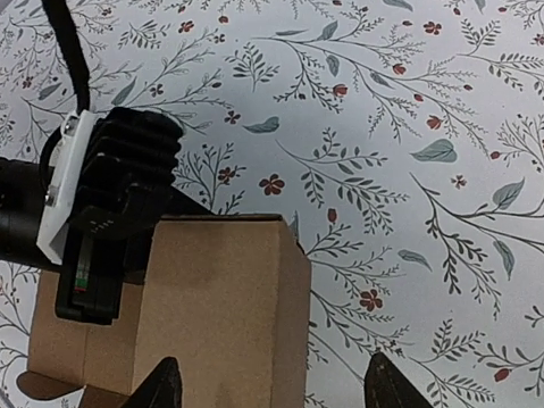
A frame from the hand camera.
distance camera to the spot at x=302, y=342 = 17.4 centimetres.
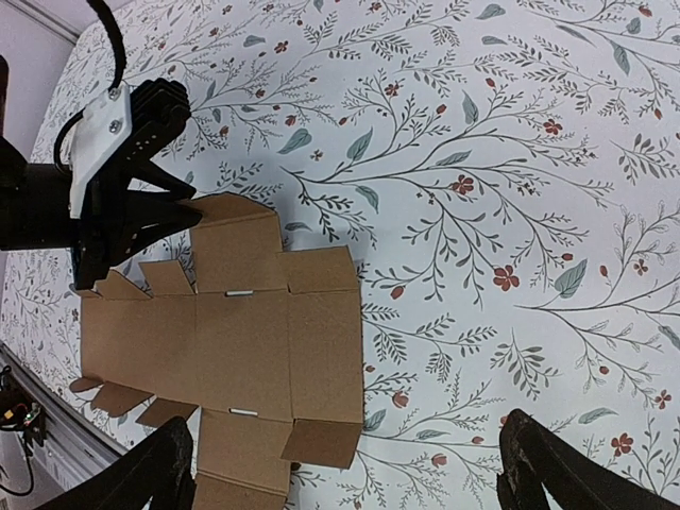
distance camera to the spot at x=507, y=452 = 8.8 centimetres.
